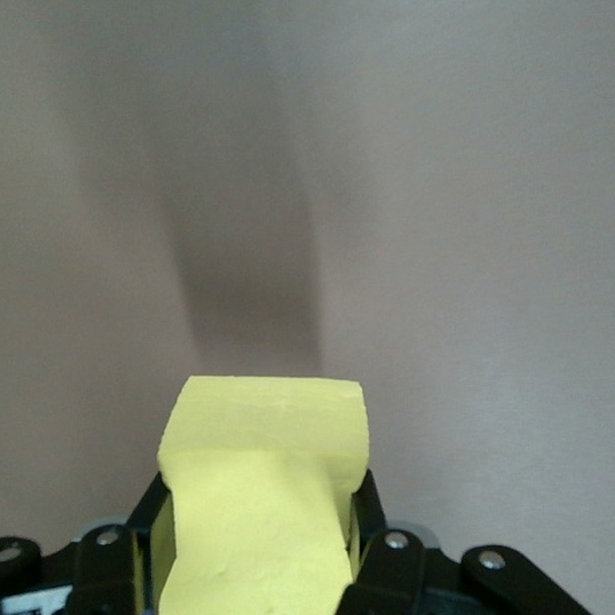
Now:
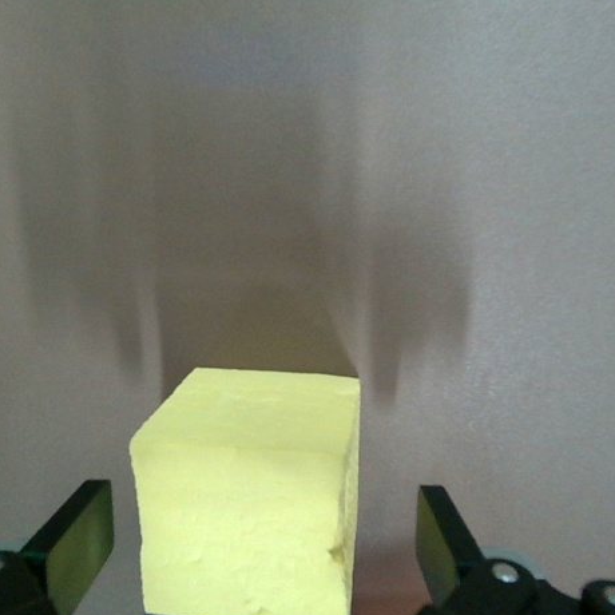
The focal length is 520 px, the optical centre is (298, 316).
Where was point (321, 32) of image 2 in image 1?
[40, 349]
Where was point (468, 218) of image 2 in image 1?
[143, 424]
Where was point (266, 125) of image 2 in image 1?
[30, 397]
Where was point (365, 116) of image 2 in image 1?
[75, 384]
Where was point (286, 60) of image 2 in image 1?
[29, 365]
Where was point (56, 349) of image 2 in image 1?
out of view
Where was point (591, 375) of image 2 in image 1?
hidden
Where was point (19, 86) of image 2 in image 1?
out of view
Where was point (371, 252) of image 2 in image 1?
[102, 450]
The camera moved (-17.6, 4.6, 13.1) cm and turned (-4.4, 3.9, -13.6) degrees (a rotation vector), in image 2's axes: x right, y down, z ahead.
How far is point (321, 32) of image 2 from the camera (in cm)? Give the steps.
Match in image 1: (40, 349)
Lens distortion: small
Corrected for the turn = (40, 349) rotated by (4.4, -3.9, 13.6) degrees = (-2, 242)
Disparity in x = -2 - 321 = -323 px
Pixels from centre = -2 - 298 = -300 px
Depth = (focal length * move right - pixels from centre * move ahead) / disparity = (520 * (-17.6) - (-300) * 13.1) / (-323) = (-9152 - (-3930)) / (-323) = -5222 / (-323) = 16.2 cm
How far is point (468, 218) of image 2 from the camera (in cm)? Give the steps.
Match in image 1: (143, 424)
Lens distortion: small
Corrected for the turn = (143, 424) rotated by (4.4, -3.9, 13.6) degrees = (89, 341)
Disparity in x = 89 - 468 = -379 px
Pixels from centre = 89 - 298 = -209 px
Depth = (focal length * move right - pixels from centre * move ahead) / disparity = (520 * (-17.6) - (-209) * 13.1) / (-379) = (-9152 - (-2737.9)) / (-379) = -6414.1 / (-379) = 16.9 cm
